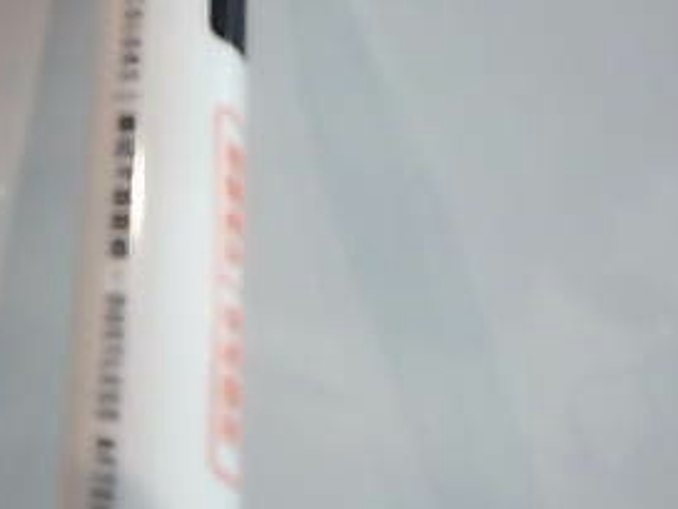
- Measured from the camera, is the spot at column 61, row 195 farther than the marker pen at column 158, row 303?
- yes
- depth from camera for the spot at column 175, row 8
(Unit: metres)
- 0.105m
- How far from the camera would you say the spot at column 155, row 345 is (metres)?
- 0.092m
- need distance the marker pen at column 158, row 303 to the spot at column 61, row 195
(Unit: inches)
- 2.8in
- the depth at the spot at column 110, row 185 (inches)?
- 3.9in
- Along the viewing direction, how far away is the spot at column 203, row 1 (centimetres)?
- 10.7cm
